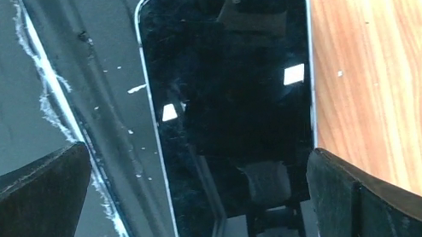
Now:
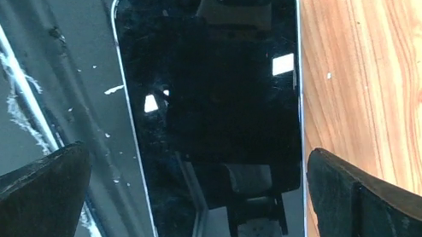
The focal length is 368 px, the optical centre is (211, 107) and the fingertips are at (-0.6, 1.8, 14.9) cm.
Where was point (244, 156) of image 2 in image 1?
[259, 150]
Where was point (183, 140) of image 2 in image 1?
[201, 135]
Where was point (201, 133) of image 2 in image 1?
[218, 129]
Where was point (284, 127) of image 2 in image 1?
[297, 123]
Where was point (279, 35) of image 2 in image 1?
[291, 35]
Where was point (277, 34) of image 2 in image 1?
[289, 34]
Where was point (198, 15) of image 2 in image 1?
[215, 18]
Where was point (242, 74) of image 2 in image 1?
[256, 72]
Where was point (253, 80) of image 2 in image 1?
[267, 78]
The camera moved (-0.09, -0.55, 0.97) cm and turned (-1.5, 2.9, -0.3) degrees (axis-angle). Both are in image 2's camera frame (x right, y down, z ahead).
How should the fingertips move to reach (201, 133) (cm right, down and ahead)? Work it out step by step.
Match in image 1: (218, 129)
Lens distortion: small
With the camera's turn undone = (218, 129) rotated by (1.5, -2.9, 0.3) degrees = (199, 119)
Disparity in y = 119 − 133 = -14 px
Pixels from centre = 119 − 107 = 12 px
Depth = (focal length × move down − pixels from centre × move ahead) ÷ disparity = (368 × (-0.55) − 12 × 0.97) ÷ (-14) = (-202.4 − 11.64) ÷ (-14) = -214.04 ÷ (-14) = 15.3 cm
Right of the camera = (x − centre x) × depth ÷ focal length = (201 − 211) × 15.3 ÷ 368 = -0.4 cm
Down from the camera = (y − centre y) × depth ÷ focal length = (133 − 107) × 15.3 ÷ 368 = 1.1 cm
Offset = (right, down, depth) − fingertips = (-0.4, 1.1, 15.3) − (-0.6, 1.8, 14.9) = (0.2, -0.7, 0.4) cm
Is that point where the fingertips would close? maybe
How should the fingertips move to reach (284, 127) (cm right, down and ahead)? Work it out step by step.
Match in image 1: (297, 123)
Lens distortion: small
With the camera's turn undone = (297, 123) rotated by (1.5, -2.9, 0.3) degrees = (277, 114)
Disparity in y = 114 − 127 = -13 px
Pixels from centre = 114 − 107 = 7 px
Depth = (focal length × move down − pixels from centre × move ahead) ÷ disparity = (368 × (-0.55) − 7 × 0.97) ÷ (-13) = (-202.4 − 6.79) ÷ (-13) = -209.19 ÷ (-13) = 16.1 cm
Right of the camera = (x − centre x) × depth ÷ focal length = (284 − 211) × 16.1 ÷ 368 = 3.2 cm
Down from the camera = (y − centre y) × depth ÷ focal length = (127 − 107) × 16.1 ÷ 368 = 0.9 cm
Offset = (right, down, depth) − fingertips = (3.2, 0.9, 16.1) − (-0.6, 1.8, 14.9) = (3.8, -0.9, 1.2) cm
Is that point where the fingertips would close? maybe
